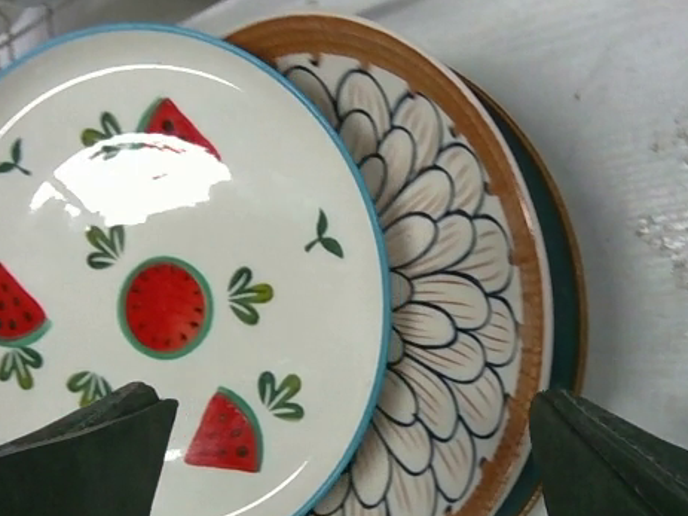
On which side, left or right, of the fingers is the plate at (143, 210)? Answer in JSON.
Answer: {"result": "left"}
Quick check: fingertips to the plate at (143, 210), along the approach axis, how far? (in cm) Answer in JSON.
Answer: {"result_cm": 10.5}
